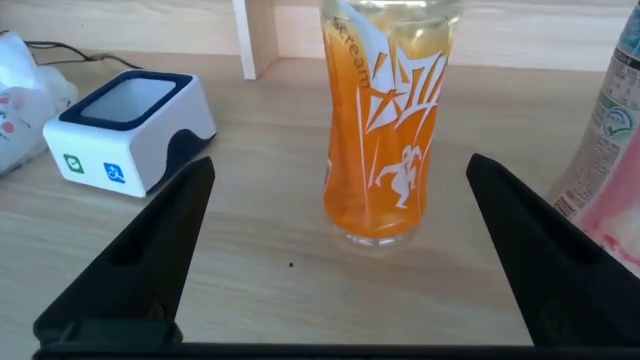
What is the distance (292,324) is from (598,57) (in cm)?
52.3

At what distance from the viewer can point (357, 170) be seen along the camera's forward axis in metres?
0.178

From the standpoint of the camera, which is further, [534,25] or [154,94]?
[534,25]

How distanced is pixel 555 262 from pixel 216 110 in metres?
0.389

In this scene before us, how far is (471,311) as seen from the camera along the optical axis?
19.4 cm

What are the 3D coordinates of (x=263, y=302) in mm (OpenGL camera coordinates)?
(-34, -73, -201)

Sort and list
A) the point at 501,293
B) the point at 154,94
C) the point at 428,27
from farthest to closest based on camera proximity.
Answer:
the point at 154,94, the point at 501,293, the point at 428,27

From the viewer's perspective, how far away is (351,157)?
175 mm

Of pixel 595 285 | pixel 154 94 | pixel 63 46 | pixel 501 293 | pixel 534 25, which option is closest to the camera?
pixel 595 285

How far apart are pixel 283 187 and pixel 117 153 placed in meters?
0.132

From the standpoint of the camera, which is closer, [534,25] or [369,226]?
[369,226]

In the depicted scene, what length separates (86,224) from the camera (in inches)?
10.06

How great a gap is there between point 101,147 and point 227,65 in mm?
313

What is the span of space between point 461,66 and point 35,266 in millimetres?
532

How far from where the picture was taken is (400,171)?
0.572 feet

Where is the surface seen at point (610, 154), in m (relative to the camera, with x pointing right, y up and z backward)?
(0.131, 0.014, -0.145)

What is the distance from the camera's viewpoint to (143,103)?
0.283 metres

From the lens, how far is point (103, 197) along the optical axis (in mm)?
280

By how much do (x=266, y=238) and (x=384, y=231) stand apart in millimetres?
88

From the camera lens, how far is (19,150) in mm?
304

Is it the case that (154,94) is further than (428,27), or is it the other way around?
(154,94)

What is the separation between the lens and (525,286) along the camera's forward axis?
3.43 inches

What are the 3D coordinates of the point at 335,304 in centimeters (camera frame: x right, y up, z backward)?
(1.0, -7.3, -19.9)
